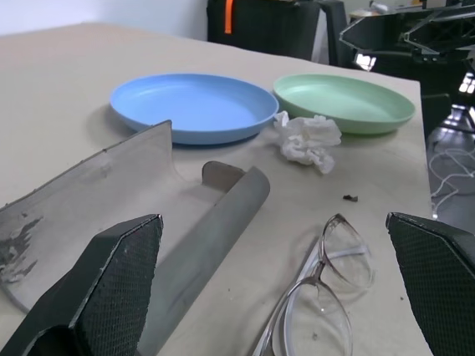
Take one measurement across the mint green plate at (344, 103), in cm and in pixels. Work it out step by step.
Physical size ~ 18.3 cm
Edge pixels: (273, 86), (409, 120)
Size in pixels = sqrt((409 - 273)**2 + (120 - 86)**2) = 140 px
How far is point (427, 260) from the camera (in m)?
0.078
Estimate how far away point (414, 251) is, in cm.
8.5
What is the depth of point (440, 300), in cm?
7.4
